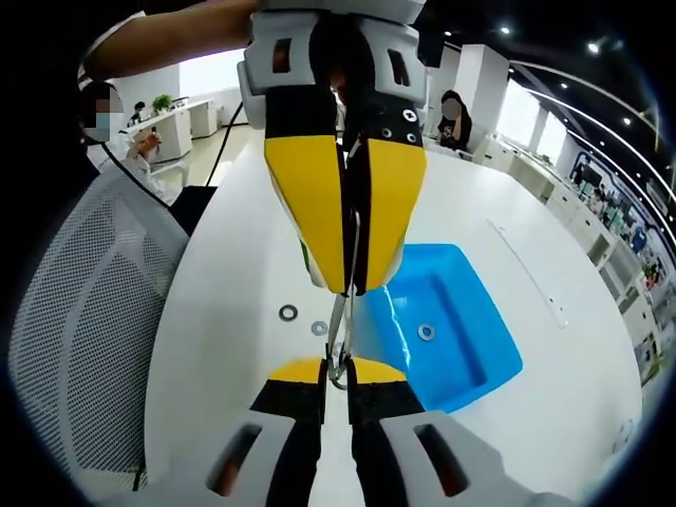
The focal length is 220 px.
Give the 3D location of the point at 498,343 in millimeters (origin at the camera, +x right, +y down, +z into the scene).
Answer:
(155, 84, 169)

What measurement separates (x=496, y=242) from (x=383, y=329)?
327 millimetres

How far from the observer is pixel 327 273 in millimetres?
67

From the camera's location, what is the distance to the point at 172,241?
0.248m

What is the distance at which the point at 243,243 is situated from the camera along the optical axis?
27.9cm

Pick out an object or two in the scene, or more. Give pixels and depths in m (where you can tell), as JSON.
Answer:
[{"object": "container", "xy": [480, 329], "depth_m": 0.193}, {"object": "mesh chair", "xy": [75, 318]}]

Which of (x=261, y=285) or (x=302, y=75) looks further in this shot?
(x=261, y=285)

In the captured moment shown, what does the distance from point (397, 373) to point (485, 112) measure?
15.372 ft

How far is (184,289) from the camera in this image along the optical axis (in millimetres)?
213

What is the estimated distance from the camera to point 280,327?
205 millimetres

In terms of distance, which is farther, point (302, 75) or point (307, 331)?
point (307, 331)

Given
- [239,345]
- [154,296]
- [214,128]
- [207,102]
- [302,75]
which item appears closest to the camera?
[302,75]

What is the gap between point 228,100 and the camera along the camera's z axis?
3042 millimetres

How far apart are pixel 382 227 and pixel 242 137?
381.4 cm

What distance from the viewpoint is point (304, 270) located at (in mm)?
260

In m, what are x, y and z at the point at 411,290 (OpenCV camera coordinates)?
(0.083, 0.039, 0.254)

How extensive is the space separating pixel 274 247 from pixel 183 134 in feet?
11.321

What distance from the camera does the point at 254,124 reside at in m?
0.067
